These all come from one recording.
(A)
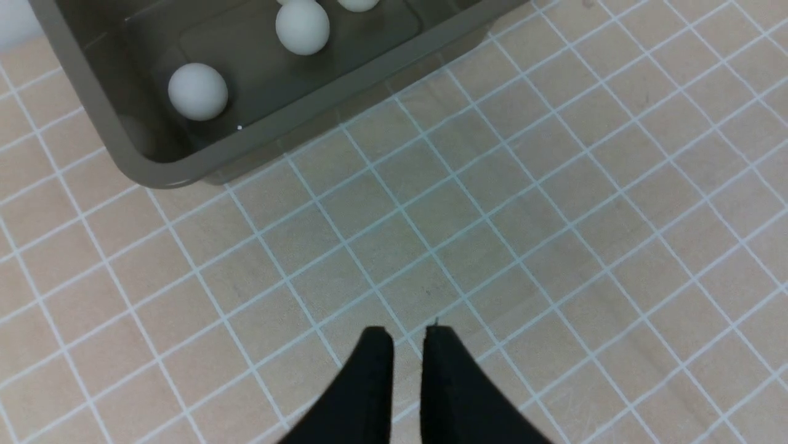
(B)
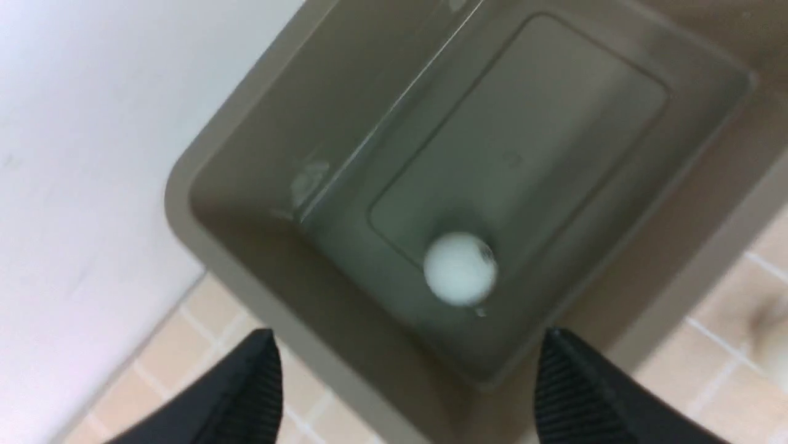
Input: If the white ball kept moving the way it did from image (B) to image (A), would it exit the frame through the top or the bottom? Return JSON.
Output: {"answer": "the top"}
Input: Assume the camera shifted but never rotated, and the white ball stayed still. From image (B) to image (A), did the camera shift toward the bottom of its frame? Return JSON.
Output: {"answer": "yes"}
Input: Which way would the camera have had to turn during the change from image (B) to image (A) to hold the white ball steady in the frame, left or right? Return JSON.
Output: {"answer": "left"}
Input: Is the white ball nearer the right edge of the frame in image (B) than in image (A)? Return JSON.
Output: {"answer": "yes"}
